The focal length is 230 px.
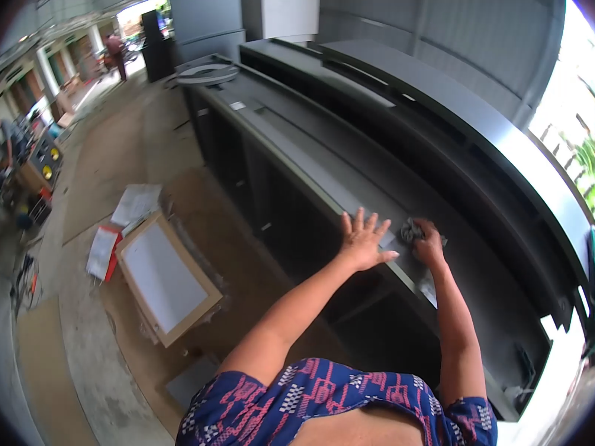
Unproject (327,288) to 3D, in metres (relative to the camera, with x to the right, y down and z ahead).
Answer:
(0.056, 0.120, 0.407)

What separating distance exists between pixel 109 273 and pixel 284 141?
1730 mm

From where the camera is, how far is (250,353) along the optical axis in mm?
274

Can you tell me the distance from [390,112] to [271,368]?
2.289 feet

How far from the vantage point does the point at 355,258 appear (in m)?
0.433

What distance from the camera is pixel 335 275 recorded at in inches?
16.38

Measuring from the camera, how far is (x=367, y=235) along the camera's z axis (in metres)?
0.477

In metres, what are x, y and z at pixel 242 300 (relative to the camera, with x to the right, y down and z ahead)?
(-0.326, 0.466, 1.283)

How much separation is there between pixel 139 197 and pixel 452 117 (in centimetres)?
189.7

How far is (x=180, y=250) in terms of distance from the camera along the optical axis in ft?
3.453

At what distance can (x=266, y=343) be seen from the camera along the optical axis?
0.983ft

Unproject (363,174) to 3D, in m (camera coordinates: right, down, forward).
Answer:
(0.198, -0.144, 0.651)

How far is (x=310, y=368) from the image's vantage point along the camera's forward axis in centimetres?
27.2

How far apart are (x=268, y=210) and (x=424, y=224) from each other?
76.8cm

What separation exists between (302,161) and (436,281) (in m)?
0.484

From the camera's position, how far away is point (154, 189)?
4.764 ft

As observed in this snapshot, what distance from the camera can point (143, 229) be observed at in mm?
1125

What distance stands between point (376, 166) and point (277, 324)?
1.715 ft
